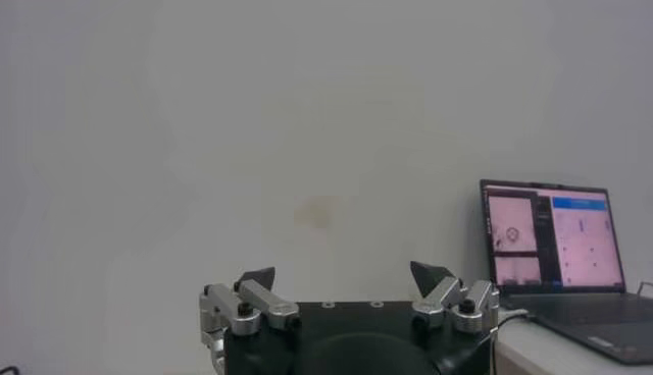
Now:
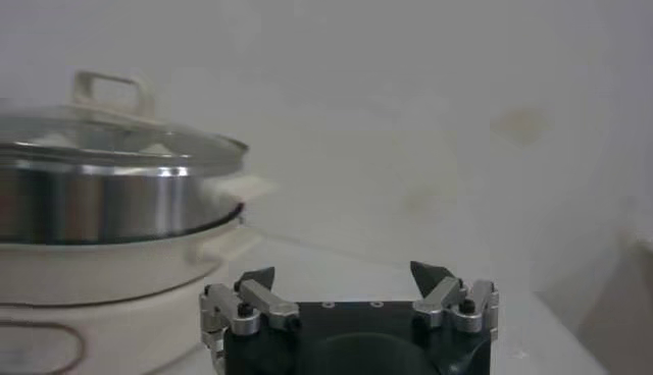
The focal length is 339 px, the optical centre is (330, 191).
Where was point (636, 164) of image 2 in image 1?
[408, 234]
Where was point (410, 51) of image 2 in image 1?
[204, 158]
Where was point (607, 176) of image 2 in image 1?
[391, 247]
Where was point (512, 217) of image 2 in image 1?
[326, 297]
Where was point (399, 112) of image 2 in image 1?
[202, 216]
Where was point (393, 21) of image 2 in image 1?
[183, 132]
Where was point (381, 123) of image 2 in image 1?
[185, 229]
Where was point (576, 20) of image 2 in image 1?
[339, 126]
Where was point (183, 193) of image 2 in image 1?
out of view
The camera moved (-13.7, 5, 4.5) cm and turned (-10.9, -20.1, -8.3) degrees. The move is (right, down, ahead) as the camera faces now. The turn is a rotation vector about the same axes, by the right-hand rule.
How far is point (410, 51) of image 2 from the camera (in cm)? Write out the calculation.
Same point in image 1: (204, 158)
Lens distortion: small
Without the rotation = (204, 158) rotated by (10.9, 20.1, 8.3) degrees = (336, 85)
Shift in x = 336 - 410 = -74 px
Pixels from centre = 336 - 330 = 6 px
Depth = (focal length × move right - pixels from centre × move ahead) / shift = (339 × (-13.7) - 6 × 4.5) / (-74) = (-4644.3 - 27) / (-74) = -4671.3 / (-74) = 63.1 cm
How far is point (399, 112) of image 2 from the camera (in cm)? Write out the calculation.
Same point in image 1: (202, 216)
Lens distortion: small
Without the rotation = (202, 216) rotated by (10.9, 20.1, 8.3) degrees = (328, 142)
Shift in x = 328 - 399 = -71 px
Pixels from centre = 328 - 330 = -2 px
Depth = (focal length × move right - pixels from centre × move ahead) / shift = (339 × (-13.7) - (-2) × 4.5) / (-71) = (-4644.3 - (-9)) / (-71) = -4635.3 / (-71) = 65.3 cm
